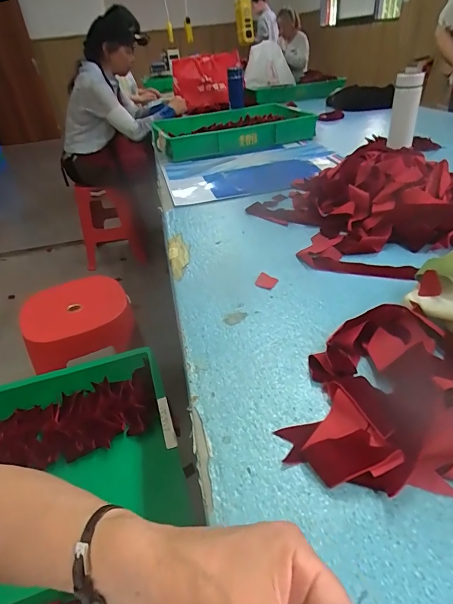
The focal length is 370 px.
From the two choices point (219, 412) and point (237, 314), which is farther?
point (237, 314)

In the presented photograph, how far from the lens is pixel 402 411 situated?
0.365 m

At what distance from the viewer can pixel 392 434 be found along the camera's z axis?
34.9cm

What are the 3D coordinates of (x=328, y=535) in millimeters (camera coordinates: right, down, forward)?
(81, 186, 299)

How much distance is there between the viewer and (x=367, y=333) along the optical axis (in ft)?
1.500

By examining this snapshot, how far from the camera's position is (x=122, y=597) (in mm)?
199

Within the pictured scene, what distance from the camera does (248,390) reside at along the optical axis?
42.5cm

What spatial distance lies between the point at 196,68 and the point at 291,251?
5.646ft

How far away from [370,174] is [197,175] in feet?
1.757

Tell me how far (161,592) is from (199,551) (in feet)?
0.083

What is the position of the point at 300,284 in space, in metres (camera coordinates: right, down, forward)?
(0.119, -0.028, 0.600)

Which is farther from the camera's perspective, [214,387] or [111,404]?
[111,404]

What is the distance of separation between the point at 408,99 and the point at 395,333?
2.474ft

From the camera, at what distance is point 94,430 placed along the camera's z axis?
661 millimetres

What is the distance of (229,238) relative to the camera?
765 mm

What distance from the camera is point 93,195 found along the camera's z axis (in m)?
2.124

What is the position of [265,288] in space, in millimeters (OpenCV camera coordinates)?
(62, -22, 594)

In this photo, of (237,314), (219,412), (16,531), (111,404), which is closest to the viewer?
(16,531)

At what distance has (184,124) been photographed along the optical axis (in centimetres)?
146.6

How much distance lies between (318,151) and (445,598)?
117.6 centimetres

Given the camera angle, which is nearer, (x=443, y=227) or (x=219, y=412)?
(x=219, y=412)

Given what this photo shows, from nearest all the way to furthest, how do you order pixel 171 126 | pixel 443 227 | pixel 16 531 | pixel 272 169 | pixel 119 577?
pixel 119 577 → pixel 16 531 → pixel 443 227 → pixel 272 169 → pixel 171 126

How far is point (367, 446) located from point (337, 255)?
0.391m
